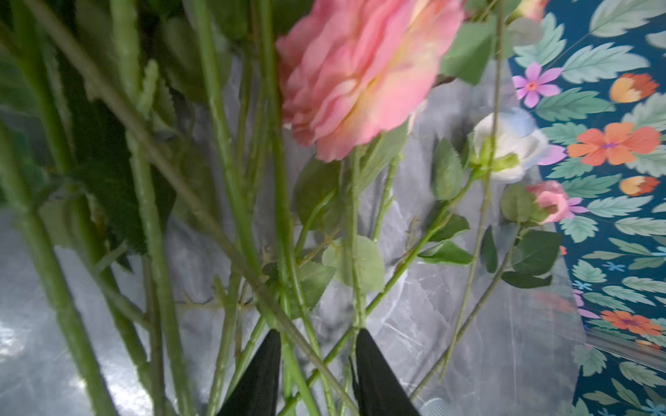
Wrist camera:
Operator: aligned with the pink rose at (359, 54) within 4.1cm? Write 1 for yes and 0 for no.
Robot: 0
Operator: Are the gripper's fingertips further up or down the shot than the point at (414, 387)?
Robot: up
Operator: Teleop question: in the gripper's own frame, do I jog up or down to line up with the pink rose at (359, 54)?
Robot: up
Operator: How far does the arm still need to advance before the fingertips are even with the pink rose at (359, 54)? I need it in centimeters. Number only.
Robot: 2.7
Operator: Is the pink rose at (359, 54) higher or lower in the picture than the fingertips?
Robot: higher
